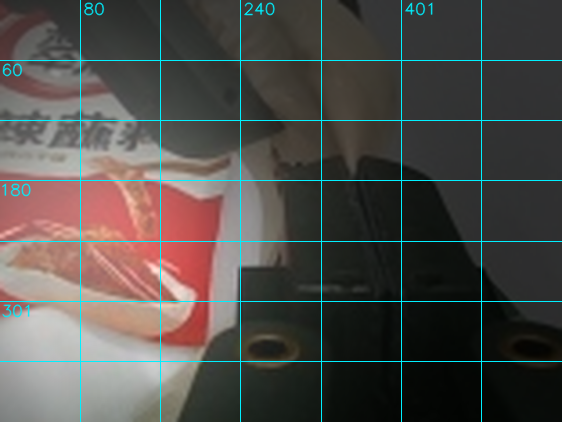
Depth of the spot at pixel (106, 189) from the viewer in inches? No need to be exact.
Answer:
The spot at pixel (106, 189) sits about 12 inches away.
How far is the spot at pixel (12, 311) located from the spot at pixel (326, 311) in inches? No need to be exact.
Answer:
Somewhere around 9 inches.
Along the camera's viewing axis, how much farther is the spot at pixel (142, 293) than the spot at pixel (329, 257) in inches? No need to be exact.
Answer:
7 inches more distance.
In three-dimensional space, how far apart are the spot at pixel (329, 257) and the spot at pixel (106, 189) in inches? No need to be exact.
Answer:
It comes to 9 inches.
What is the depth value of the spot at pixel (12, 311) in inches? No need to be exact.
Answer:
That's 11 inches.
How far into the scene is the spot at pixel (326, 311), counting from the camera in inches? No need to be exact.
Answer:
3 inches, roughly.
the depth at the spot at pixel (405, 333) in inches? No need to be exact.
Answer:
Its depth is about 3 inches.
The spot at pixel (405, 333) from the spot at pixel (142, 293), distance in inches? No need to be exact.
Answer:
Approximately 8 inches.
